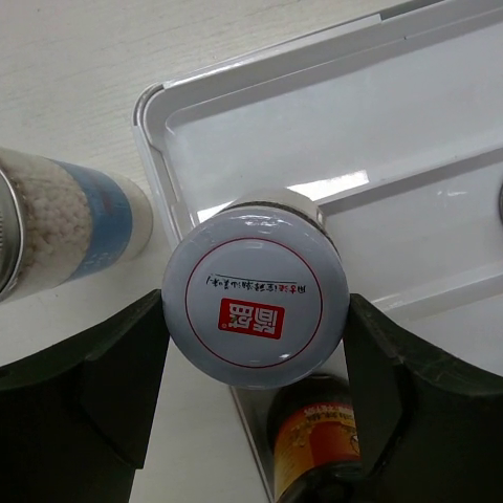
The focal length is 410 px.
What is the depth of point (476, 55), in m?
0.246
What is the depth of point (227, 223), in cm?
12.6
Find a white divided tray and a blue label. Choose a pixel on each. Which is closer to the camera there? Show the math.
White divided tray: at (398, 119), depth ~ 25.0 cm
Blue label: at (107, 201), depth ~ 19.6 cm
Depths: 19.6 < 25.0
Closer: blue label
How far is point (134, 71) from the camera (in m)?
0.254
